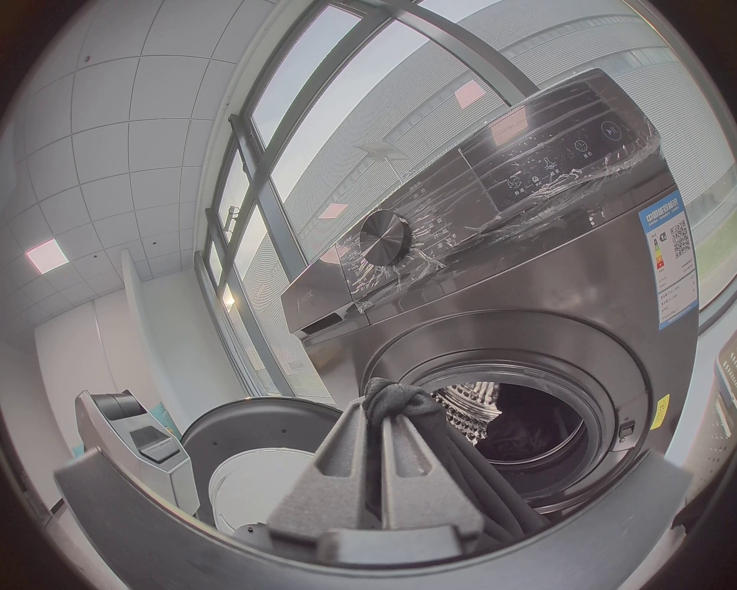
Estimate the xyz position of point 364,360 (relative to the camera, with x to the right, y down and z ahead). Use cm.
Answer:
(-0.8, 10.0, 29.5)

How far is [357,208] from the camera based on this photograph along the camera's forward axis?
3.449 ft

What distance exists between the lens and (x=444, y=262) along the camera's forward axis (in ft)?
0.59

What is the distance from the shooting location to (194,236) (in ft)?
8.22

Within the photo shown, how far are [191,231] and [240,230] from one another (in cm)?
148.0

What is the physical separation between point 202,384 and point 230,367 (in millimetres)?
538

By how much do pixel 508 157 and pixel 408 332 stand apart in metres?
0.20

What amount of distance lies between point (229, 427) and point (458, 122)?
1187mm

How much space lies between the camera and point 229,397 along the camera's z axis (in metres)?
2.52

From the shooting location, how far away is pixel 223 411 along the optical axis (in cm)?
25.7

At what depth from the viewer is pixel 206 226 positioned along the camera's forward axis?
2.55 meters

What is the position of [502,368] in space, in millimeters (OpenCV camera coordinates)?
(142, 80, 183)

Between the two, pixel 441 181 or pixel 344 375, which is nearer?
pixel 441 181

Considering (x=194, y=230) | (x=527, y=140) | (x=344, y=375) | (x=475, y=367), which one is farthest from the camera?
(x=194, y=230)

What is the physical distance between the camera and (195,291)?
113.16 inches

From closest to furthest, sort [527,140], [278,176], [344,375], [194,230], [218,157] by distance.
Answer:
1. [527,140]
2. [344,375]
3. [278,176]
4. [218,157]
5. [194,230]

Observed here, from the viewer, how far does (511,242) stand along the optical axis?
142 millimetres

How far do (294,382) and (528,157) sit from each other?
2.33 m

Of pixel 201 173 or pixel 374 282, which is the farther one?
pixel 201 173

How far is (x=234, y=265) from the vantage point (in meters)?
2.21

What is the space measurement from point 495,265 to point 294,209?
4.937 feet

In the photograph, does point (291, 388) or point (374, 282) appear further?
point (291, 388)

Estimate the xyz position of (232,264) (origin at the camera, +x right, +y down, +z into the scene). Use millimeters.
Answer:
(-1717, -376, 2184)
